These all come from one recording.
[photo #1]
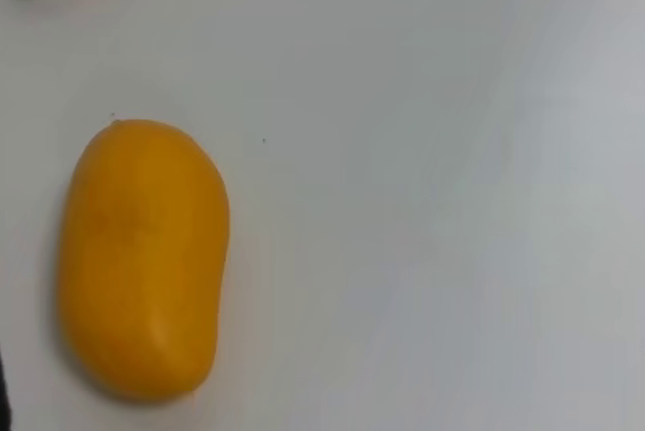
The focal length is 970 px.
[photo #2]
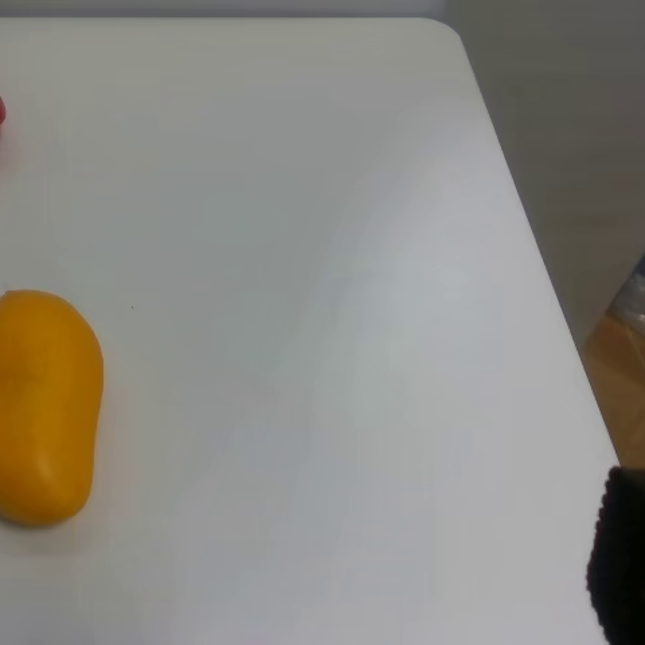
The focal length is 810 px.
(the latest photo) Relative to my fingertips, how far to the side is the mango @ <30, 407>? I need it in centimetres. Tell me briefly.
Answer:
9.9 cm left or so.
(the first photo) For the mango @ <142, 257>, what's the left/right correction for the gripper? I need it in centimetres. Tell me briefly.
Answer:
Probably 9.8 cm left.
